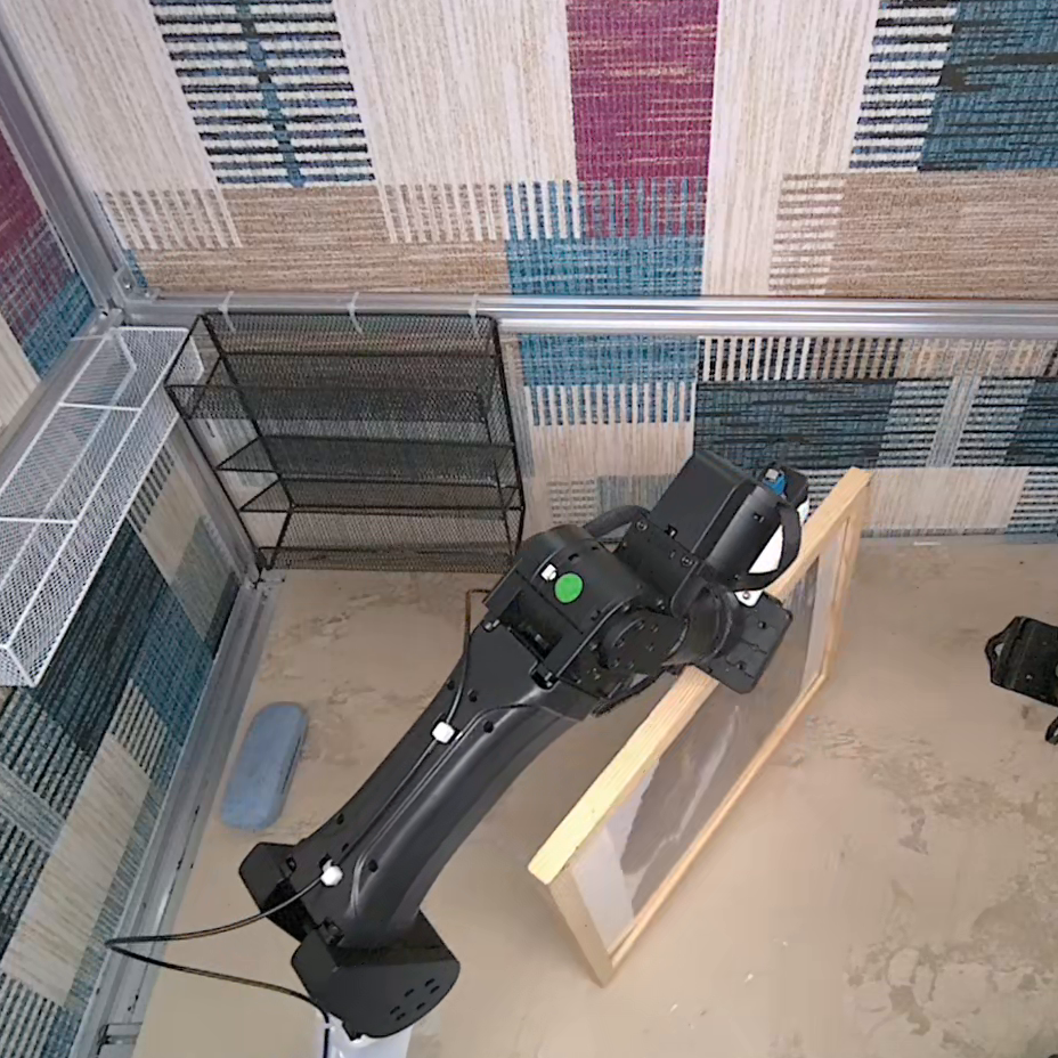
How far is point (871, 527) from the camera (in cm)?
127.1
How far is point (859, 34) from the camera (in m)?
0.775
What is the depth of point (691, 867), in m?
0.907
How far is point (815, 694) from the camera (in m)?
0.998
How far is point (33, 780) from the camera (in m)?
0.820
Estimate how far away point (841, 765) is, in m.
1.012
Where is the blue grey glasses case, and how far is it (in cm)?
(266, 762), 98.3 cm
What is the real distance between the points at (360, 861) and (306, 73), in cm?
73.3
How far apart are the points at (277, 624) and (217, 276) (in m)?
0.439
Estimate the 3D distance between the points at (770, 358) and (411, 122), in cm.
46.9
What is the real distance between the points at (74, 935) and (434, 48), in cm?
91.6
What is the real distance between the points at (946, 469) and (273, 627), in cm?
94.3
